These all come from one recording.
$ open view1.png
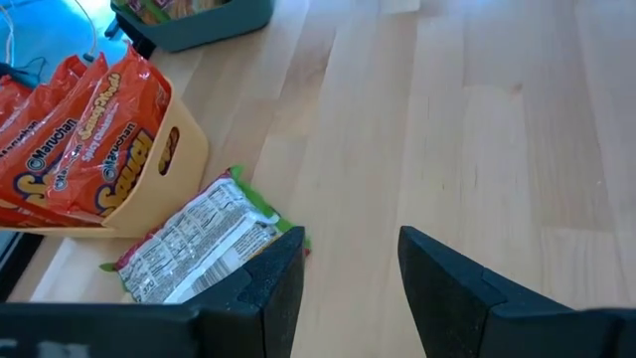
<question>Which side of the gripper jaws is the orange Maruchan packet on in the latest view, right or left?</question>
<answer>left</answer>
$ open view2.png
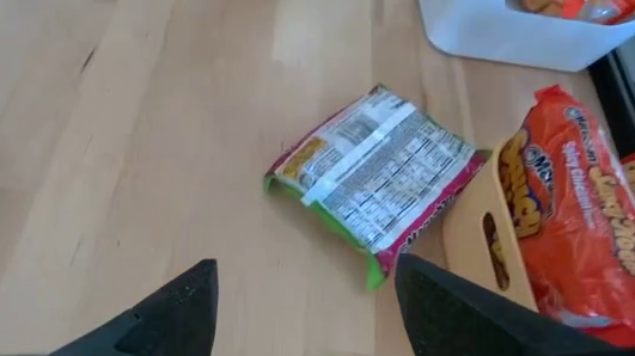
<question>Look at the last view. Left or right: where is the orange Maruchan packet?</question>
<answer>right</answer>
